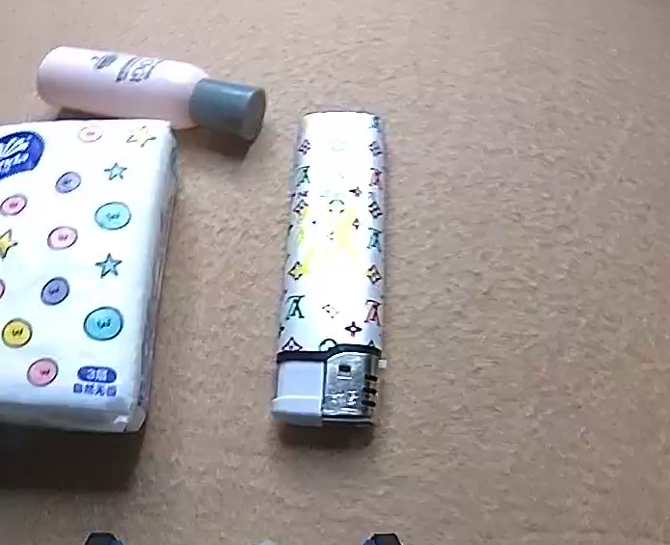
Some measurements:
In the real scene, the spot at (209, 107) and the spot at (51, 543) are separated by 12.0 cm, point to point.
The spot at (416, 262) and the spot at (548, 37) sit about 10.1 cm from each other.
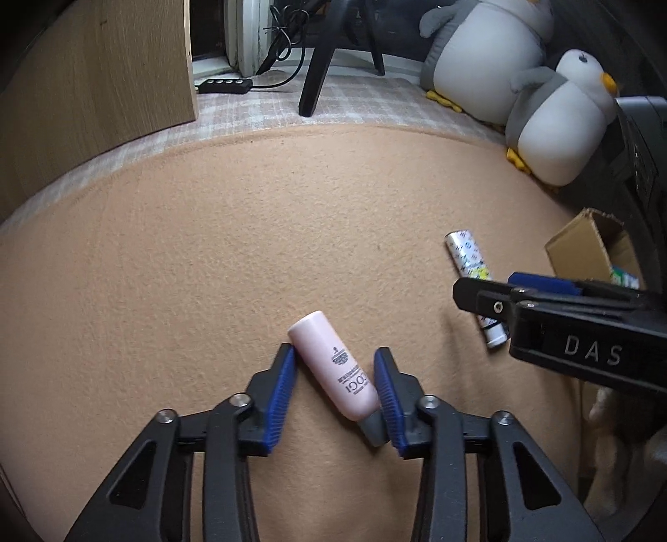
In the real scene, the spot at (240, 402) and the spot at (210, 366) are separated by 5.6 cm, point to point.
The spot at (272, 112) and the spot at (283, 474) sit about 28.8 cm from each other.
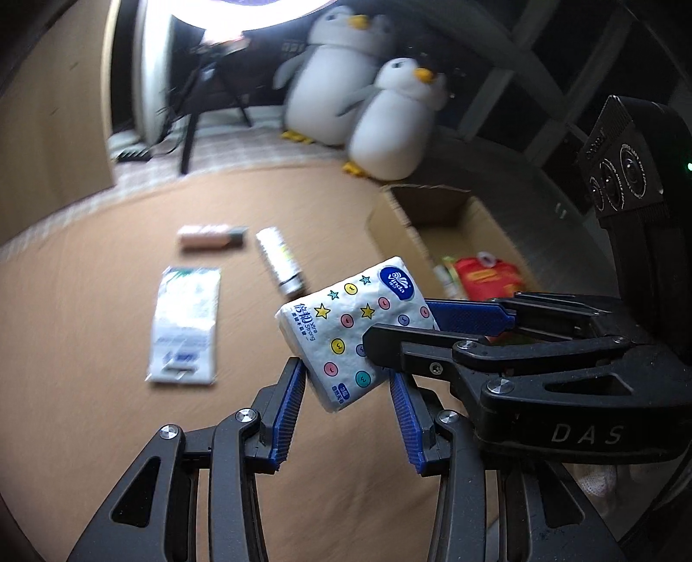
In the real scene, the spot at (345, 395) and the spot at (466, 262) are separated by 24.2 cm, point to point.
The spot at (276, 106) and the spot at (300, 379) sit about 54.3 cm from each other.
